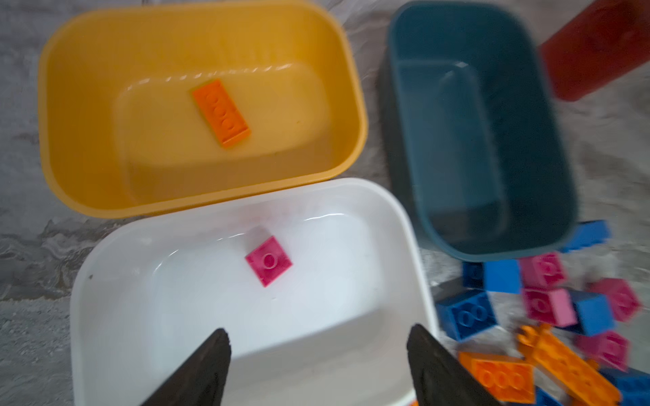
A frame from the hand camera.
estimated 3D distance, the white tub seen at [116, 316] to the pink brick seen at [268, 261] (metres)	0.12
farther from camera (the white tub seen at [116, 316] vs the spot at pixel [198, 94])	spot at pixel [198, 94]
greater camera distance (the spot at pixel [556, 40], the spot at pixel [239, 263])	spot at pixel [556, 40]
the pink brick seen at [268, 261] z distance from camera (metres)	0.21
